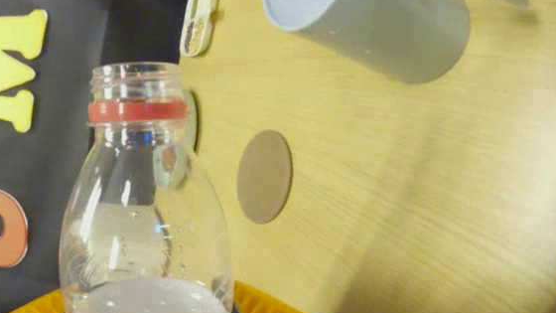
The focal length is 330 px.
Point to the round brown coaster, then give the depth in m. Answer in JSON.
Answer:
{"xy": [264, 177], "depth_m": 0.373}

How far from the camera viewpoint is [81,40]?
0.624 meters

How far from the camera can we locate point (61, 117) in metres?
0.641

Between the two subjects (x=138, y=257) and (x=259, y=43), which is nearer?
(x=138, y=257)

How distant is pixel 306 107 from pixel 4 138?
2.409 ft

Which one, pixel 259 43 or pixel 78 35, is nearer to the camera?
pixel 259 43

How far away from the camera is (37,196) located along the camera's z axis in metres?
0.649

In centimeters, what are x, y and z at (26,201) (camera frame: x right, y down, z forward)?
(-62.7, 13.9, 63.9)

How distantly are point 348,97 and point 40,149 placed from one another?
728 millimetres

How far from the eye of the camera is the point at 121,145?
0.090 m

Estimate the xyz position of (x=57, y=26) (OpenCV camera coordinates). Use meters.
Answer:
(-0.494, -0.375, 0.588)

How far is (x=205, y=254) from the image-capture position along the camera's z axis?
0.319 feet

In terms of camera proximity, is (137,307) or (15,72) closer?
(137,307)

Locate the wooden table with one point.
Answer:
(444, 205)

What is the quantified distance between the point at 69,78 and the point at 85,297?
0.744m

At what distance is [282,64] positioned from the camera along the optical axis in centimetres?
36.6

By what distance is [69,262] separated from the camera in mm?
83

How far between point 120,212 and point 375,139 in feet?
0.654

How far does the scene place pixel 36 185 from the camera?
644mm

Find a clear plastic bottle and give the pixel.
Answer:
(145, 253)
